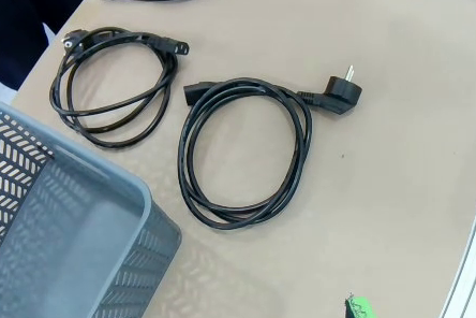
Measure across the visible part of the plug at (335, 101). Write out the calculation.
Real span ≈ 3.4 cm
Edges: (327, 84), (341, 113)
Span in the image = sqrt((341 - 327)^2 + (113 - 84)^2) = 32 px
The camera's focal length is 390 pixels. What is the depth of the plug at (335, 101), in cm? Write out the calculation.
Distance = focal length * real span / span in the image = 390 * 3.4 / 32 = 41.4 cm
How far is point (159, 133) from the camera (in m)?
0.432
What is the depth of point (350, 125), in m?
0.404
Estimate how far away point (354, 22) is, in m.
0.436
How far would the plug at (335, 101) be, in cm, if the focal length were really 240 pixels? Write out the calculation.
Distance = focal length * real span / span in the image = 240 * 3.4 / 32 = 25.5 cm
